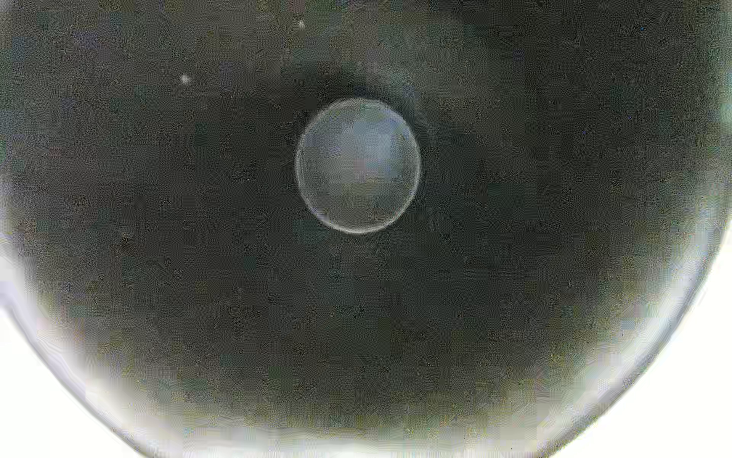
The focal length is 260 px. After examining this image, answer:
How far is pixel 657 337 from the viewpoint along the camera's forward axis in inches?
1.41

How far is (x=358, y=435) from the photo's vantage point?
63 mm

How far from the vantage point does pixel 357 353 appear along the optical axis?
71 millimetres

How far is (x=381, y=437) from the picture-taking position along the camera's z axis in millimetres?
62

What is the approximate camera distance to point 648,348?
1.40 inches

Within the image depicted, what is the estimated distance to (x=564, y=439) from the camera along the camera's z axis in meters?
0.037

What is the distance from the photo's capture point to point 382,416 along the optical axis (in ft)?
0.222

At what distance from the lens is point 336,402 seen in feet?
0.234

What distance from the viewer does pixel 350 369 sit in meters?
0.076
